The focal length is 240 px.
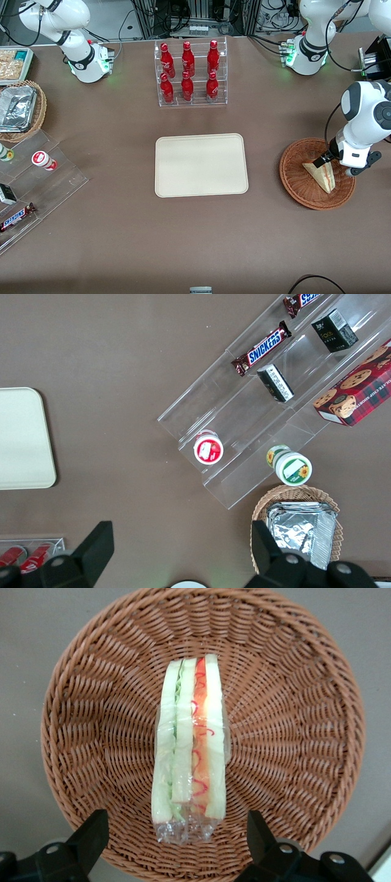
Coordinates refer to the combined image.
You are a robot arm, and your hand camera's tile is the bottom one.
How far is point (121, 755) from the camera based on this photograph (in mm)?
259

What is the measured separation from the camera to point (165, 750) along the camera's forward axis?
0.165m

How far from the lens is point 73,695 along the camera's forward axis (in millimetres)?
216

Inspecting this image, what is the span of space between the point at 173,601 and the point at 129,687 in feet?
0.304

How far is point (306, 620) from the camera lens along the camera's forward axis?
0.626ft

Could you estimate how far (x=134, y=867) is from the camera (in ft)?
0.779

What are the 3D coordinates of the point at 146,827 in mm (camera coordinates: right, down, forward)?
(-58, 102, 271)

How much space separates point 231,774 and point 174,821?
129mm

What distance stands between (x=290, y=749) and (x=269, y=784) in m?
0.045

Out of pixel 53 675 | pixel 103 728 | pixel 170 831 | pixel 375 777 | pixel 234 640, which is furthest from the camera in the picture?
pixel 375 777

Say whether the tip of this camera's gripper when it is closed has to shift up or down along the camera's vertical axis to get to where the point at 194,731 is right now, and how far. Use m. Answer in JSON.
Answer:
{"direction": "up", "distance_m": 0.057}

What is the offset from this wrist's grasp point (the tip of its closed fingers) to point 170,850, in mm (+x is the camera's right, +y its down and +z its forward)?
(-18, 72, 98)

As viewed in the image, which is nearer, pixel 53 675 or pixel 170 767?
pixel 170 767

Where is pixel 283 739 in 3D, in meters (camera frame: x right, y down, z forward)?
(0.092, 0.001, 0.252)

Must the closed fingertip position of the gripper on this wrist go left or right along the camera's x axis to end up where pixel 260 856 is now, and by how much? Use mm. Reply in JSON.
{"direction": "right", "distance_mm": 43}

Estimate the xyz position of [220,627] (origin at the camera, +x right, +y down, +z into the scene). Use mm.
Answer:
(22, -104, 223)

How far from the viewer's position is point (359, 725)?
0.205 m

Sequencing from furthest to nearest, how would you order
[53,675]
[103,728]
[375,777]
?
[375,777]
[103,728]
[53,675]

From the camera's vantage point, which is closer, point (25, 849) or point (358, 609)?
point (358, 609)

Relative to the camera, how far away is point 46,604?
0.241 meters

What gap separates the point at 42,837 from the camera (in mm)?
293

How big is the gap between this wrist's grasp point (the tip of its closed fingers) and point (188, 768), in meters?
0.034

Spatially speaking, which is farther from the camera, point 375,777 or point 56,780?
point 375,777

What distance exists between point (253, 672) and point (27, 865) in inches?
8.83

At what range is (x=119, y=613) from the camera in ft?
0.626

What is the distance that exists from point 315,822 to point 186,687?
0.179 meters

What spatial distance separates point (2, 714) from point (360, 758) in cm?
37.0
